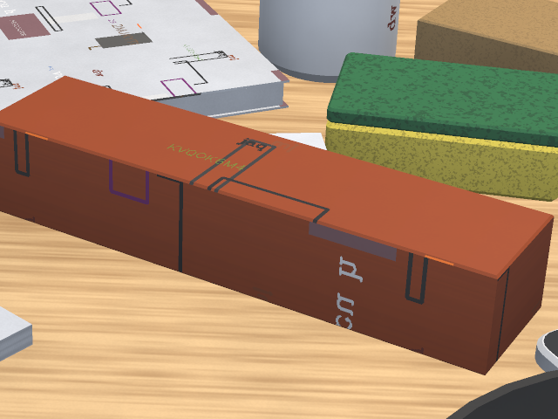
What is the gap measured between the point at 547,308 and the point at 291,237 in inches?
3.66

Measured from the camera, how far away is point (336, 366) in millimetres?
486

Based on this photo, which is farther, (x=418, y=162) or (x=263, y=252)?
(x=418, y=162)

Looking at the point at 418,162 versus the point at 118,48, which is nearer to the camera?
the point at 418,162

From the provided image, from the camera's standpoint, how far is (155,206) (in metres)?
0.525

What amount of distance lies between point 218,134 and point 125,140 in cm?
3.3

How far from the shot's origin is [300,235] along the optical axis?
49.8cm

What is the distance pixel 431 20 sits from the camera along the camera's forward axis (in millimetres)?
671

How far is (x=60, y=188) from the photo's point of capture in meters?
0.544

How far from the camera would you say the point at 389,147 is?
589 millimetres

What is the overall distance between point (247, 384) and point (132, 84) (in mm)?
203

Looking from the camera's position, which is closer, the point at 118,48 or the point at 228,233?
the point at 228,233

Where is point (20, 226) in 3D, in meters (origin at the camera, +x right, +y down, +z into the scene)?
(-0.094, 0.006, 0.556)

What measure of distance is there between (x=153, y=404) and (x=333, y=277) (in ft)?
0.247

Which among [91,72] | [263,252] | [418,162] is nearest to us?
[263,252]

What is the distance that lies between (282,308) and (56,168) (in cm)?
9.7

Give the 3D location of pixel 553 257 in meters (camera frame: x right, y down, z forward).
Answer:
(0.099, 0.017, 0.552)

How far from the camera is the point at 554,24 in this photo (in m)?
0.673

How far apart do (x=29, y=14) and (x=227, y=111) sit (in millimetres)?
119

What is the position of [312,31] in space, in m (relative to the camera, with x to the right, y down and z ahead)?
(0.015, -0.077, 0.665)

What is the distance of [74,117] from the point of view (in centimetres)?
55.3

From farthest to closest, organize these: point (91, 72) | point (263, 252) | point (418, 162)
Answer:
point (91, 72) → point (418, 162) → point (263, 252)

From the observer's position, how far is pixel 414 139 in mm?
586
